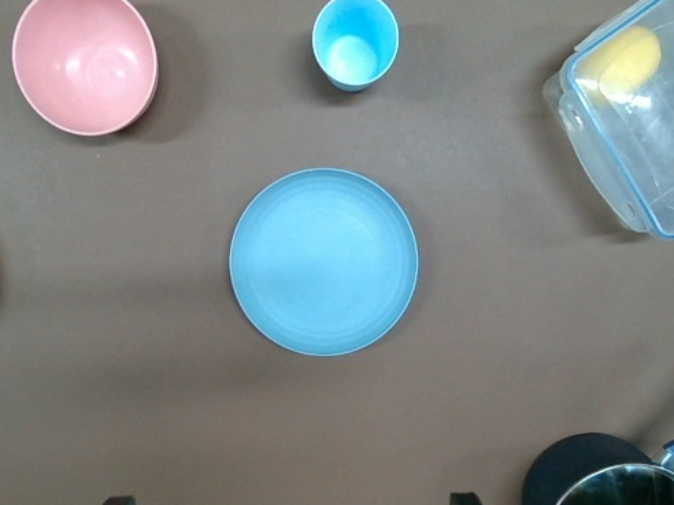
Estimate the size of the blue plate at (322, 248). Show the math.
True size ≈ 20.1 cm
Edges: (230, 262), (417, 262)
Size in pixels = 417 − 230 = 187 px
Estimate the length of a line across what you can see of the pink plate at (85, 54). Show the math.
True size ≈ 13.4 cm
Edges: (13, 58), (156, 58)
Size in pixels = 156 − 13 = 143 px
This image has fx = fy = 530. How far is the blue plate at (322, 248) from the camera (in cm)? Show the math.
Distance = focal length × true size / size in pixels = 530 × 20.1 / 187 = 57.0 cm
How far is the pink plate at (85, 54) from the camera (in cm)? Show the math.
Distance = focal length × true size / size in pixels = 530 × 13.4 / 143 = 49.7 cm
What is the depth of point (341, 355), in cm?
60.1
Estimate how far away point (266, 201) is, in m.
0.562
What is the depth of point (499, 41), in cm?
53.7
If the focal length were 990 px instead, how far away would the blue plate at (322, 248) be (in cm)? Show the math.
Distance = focal length × true size / size in pixels = 990 × 20.1 / 187 = 106.4 cm
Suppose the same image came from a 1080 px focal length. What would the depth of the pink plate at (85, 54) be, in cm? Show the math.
Distance = focal length × true size / size in pixels = 1080 × 13.4 / 143 = 101.2 cm
